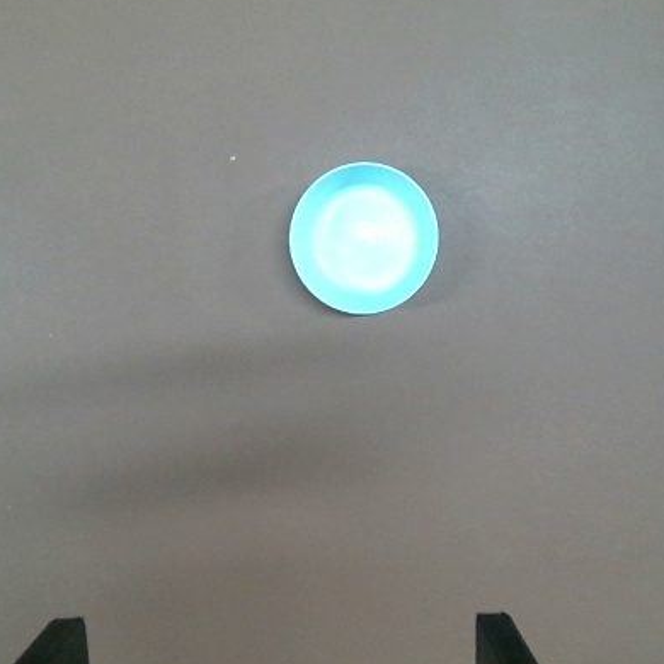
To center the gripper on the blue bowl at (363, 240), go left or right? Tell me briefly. Right, judging by the image.
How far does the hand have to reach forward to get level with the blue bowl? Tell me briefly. 424 mm forward.
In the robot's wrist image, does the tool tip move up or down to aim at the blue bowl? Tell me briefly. Shift up.
